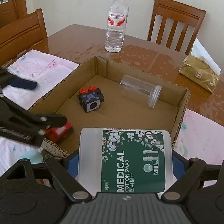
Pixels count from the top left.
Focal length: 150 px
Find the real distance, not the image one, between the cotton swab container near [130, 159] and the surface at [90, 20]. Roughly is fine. 152 cm
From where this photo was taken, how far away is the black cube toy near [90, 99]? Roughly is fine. 31 cm
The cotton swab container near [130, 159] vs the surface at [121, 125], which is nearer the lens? The cotton swab container near [130, 159]
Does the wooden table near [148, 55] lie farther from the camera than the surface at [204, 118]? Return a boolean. True
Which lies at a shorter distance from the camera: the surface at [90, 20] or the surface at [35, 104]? The surface at [35, 104]
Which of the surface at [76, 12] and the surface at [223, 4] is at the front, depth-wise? The surface at [223, 4]
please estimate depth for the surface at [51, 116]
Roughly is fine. 18 cm
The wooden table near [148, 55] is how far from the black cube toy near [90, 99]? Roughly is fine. 32 cm
